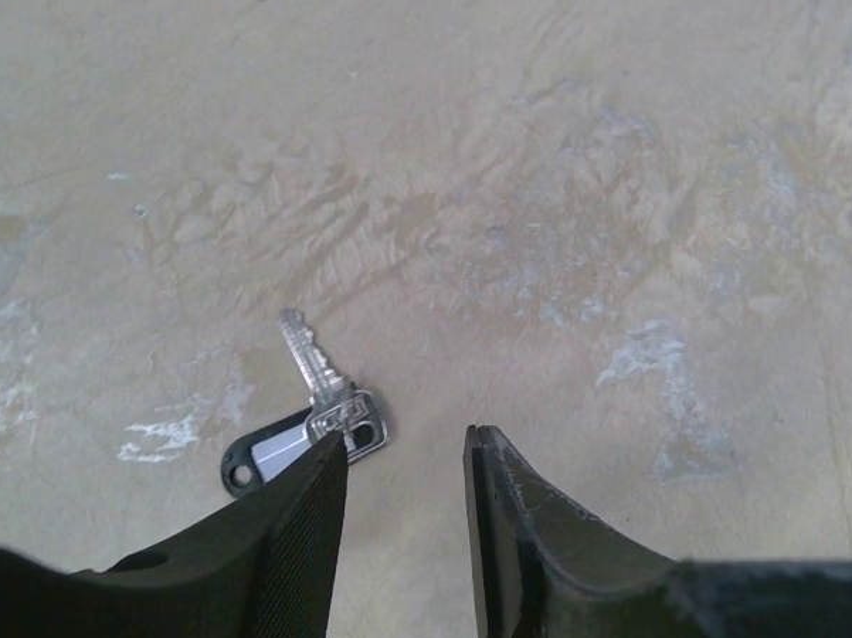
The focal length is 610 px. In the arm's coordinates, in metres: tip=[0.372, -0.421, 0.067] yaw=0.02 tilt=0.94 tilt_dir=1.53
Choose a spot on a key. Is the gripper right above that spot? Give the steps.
Key: at (343, 413)
Where the gripper would land: (409, 424)
Gap right in the picture ≈ -0.021 m
Gap up in the picture ≈ 0.003 m
Picture right, in the arm's axes = (cos(yaw), sin(yaw)) = (cos(0.02), sin(0.02)) = (1.000, 0.020)
Picture up, in the arm's axes = (-sin(yaw), cos(yaw)) = (-0.020, 1.000)
Move = gap right × picture right + gap up × picture up = -0.021 × (1.000, 0.020) + 0.003 × (-0.020, 1.000) = (-0.021, 0.003) m
New position = tip + move = (0.372, -0.421) + (-0.021, 0.003) = (0.351, -0.418) m
Distance to move = √((-0.021)² + 0.003²) = 0.021 m
Lined up (within 0.02 m)? 0.021 ≥ 0.02, so no
